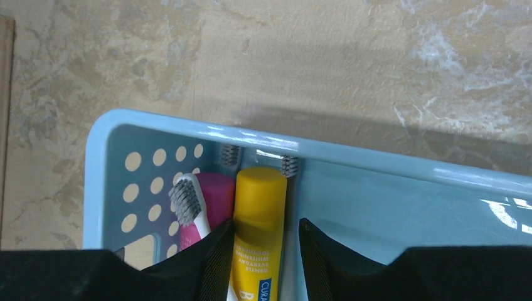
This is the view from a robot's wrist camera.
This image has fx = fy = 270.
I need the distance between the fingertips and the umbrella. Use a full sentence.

I'd need a view that shows the umbrella, and this one doesn't.

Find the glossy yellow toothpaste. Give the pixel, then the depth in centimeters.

(260, 188), 14.0 centimetres

